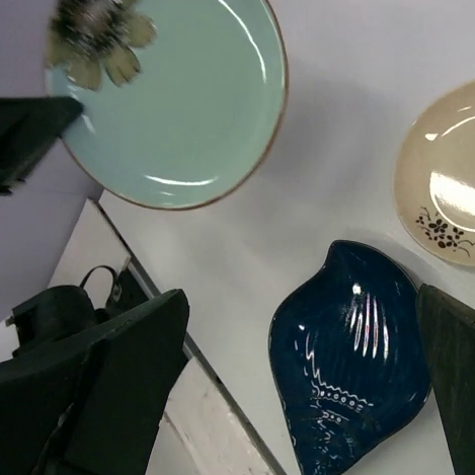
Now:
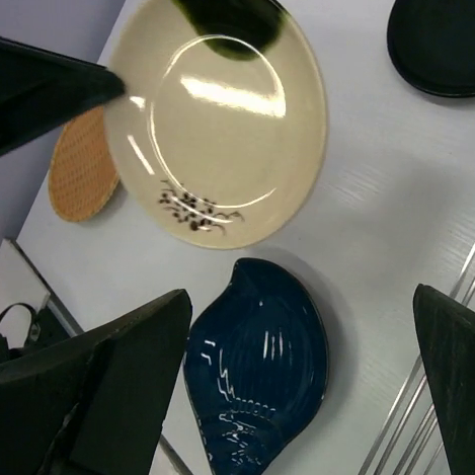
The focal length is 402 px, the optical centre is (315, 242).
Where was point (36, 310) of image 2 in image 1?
[118, 272]
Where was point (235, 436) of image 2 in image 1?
[320, 422]
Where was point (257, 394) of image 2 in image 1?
[346, 382]
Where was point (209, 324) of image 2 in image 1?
[297, 306]
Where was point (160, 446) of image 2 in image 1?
[235, 417]
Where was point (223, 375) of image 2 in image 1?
[309, 359]
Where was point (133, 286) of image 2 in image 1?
[213, 257]
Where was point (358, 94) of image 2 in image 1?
out of view
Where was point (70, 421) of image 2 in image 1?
on the gripper
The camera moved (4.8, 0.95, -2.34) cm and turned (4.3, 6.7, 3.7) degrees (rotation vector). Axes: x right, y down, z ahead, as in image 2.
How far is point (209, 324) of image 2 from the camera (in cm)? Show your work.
Same point in image 1: (297, 306)
Lens distortion: small
Without the rotation = (297, 306) rotated by (-4.3, -6.7, -3.7) degrees = (254, 341)
Disparity in x = 254 - 209 = 45 px
Pixels from centre = 254 - 315 = -61 px
Depth = (focal length · move right - pixels from centre · move ahead) / disparity = (402 · 4.8 - (-61) · (-2.34)) / 45 = (1929.6 - 142.74) / 45 = 1786.86 / 45 = 39.7 cm
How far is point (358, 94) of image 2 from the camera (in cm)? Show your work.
Same point in image 1: out of view, so can't triangulate
Depth by eye ≈ 38.2 cm
